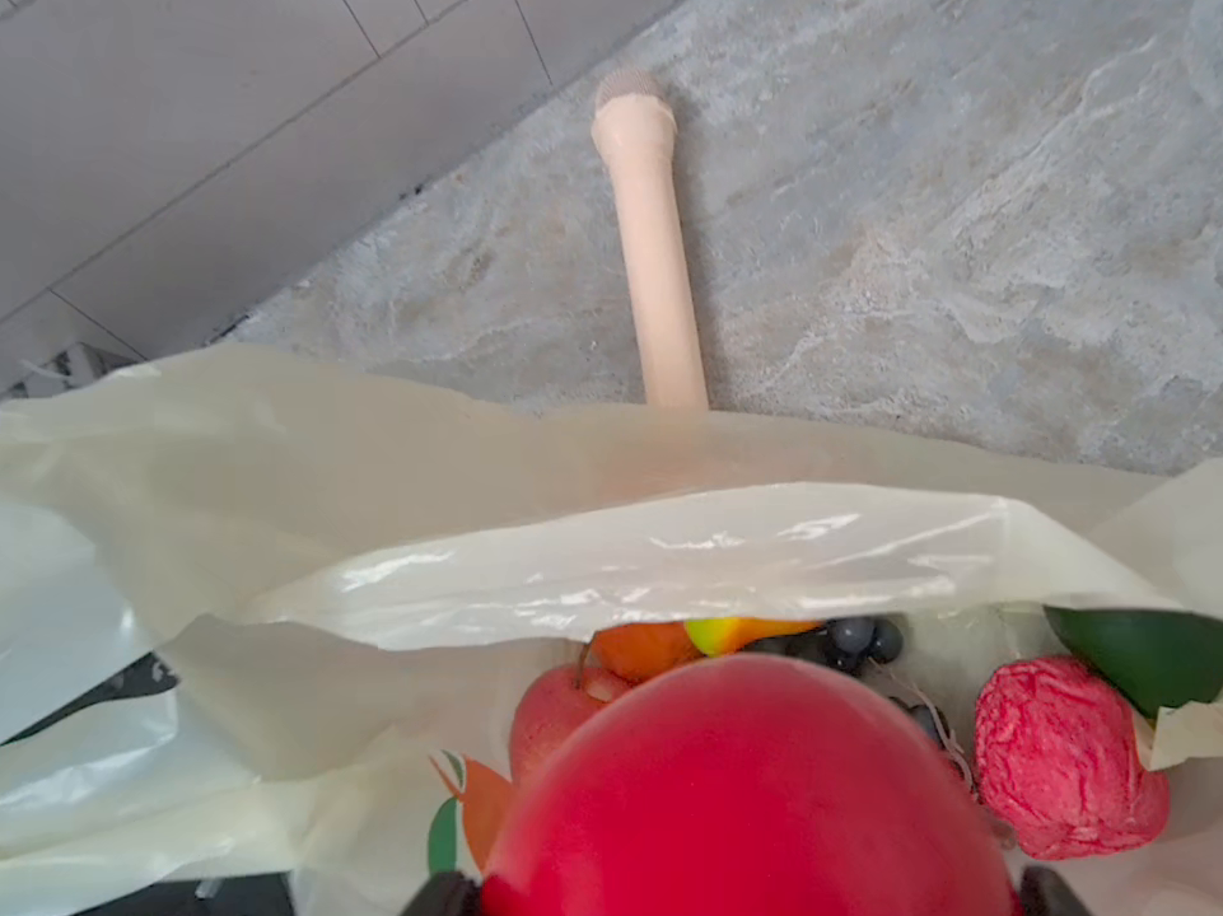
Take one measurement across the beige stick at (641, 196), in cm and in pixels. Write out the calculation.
Actual span: about 19.2 cm
Opposite edges: (627, 68), (666, 407)
Span in pixels = sqrt((666 - 627)^2 + (407 - 68)^2) = 341 px
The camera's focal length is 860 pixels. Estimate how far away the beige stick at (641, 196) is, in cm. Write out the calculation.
Distance = focal length * actual span / span in pixels = 860 * 19.2 / 341 = 48.4 cm
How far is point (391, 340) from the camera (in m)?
0.510
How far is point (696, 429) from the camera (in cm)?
44.4
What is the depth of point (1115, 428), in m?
0.414
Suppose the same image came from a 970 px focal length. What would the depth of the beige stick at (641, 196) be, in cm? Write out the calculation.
Distance = focal length * actual span / span in pixels = 970 * 19.2 / 341 = 54.6 cm
